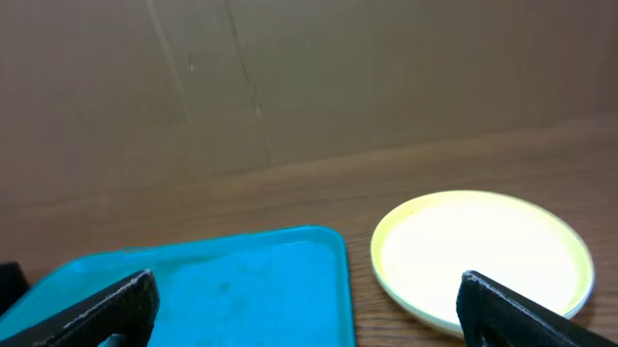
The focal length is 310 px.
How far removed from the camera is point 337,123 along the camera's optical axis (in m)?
0.601

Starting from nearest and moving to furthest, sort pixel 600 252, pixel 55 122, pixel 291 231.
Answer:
1. pixel 600 252
2. pixel 291 231
3. pixel 55 122

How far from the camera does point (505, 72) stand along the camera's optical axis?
1.737 feet

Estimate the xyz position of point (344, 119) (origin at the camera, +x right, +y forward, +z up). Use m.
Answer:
(0.072, 0.596, 0.101)

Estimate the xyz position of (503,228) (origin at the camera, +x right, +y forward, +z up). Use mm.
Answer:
(211, 332, -61)

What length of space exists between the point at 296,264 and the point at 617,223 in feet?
1.110

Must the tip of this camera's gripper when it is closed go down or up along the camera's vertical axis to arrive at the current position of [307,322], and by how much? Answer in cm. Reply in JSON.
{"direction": "down", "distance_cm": 10.6}

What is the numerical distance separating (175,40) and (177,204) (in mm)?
303

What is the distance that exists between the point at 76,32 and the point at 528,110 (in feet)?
2.747

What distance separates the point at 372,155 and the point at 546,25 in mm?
341

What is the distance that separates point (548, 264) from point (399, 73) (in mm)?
376

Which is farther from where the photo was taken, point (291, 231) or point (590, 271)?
point (291, 231)

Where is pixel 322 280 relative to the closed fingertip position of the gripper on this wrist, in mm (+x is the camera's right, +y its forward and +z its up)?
(17, 239, -81)

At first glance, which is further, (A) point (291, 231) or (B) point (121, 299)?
(A) point (291, 231)

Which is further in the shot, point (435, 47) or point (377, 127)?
point (377, 127)

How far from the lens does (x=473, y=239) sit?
0.333m

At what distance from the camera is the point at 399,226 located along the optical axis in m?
0.370

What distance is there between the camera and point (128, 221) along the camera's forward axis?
1.854 feet

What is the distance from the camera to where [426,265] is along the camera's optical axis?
12.54 inches

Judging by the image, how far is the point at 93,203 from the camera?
2.229ft

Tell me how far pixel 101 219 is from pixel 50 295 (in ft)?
0.692

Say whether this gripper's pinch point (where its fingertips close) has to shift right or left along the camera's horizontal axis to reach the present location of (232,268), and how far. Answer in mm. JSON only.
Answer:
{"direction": "left", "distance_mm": 90}

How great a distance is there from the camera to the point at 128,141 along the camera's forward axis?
2.178 ft

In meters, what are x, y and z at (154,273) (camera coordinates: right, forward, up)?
(-0.198, 0.409, -0.133)

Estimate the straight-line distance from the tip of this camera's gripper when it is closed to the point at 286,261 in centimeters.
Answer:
29.0

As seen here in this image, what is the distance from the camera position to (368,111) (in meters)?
0.585

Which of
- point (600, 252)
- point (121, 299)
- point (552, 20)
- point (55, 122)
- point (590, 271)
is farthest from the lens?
point (55, 122)
